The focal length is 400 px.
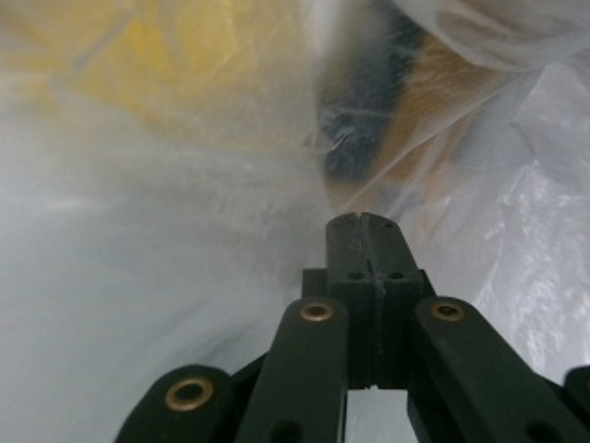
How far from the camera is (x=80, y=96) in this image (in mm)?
118

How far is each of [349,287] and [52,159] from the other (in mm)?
98

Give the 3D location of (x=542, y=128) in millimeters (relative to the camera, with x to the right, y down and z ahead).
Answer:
(107, -40, 165)

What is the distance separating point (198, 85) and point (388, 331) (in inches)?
3.79

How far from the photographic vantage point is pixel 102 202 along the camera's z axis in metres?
0.119

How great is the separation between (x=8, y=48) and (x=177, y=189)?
5.7 cm

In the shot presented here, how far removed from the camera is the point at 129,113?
0.121 m

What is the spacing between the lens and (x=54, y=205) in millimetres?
116

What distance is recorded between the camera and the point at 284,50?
0.413 feet

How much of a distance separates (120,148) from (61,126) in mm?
16

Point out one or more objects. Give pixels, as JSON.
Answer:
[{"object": "bottle", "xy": [419, 91]}, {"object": "plastic bag", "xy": [576, 240]}]

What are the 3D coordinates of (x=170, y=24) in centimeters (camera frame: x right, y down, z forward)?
(-3.7, -5.8, 12.0)

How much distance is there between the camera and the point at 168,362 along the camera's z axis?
0.119 metres

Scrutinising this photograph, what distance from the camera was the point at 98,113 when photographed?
0.119m

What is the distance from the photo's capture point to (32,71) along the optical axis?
11.5cm
